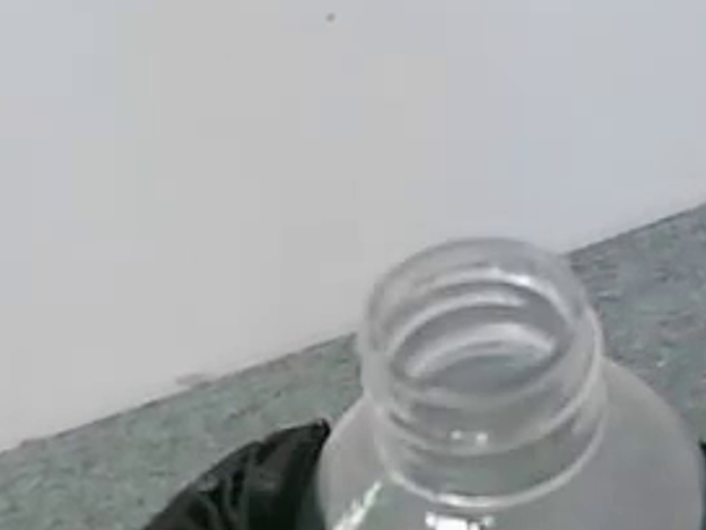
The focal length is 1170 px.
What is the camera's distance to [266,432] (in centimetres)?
46.4

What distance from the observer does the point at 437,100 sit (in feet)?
1.567

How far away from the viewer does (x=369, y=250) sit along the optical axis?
50.2 centimetres

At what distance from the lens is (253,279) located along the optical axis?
19.71 inches

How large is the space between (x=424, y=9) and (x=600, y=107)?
0.088 m

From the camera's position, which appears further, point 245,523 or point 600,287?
point 600,287

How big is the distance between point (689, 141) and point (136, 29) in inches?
9.18

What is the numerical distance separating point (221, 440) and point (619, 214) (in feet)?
0.635

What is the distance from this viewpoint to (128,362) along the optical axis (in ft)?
1.670

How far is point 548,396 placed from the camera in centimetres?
11.1

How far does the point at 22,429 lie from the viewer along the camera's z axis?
51.6 cm

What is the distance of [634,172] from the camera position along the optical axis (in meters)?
0.502

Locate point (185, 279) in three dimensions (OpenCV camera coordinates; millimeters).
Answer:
(-67, 6, 497)

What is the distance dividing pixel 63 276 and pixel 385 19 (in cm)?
16.3

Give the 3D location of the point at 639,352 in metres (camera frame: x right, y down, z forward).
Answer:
(0.106, 0.033, 0.427)

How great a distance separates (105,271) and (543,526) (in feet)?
1.304

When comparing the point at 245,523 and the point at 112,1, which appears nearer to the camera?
the point at 245,523

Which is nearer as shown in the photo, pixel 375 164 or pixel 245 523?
pixel 245 523

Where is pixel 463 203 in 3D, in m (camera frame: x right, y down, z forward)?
(0.046, -0.026, 0.499)

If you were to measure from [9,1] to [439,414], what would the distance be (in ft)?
1.223

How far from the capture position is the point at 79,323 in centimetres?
50.0
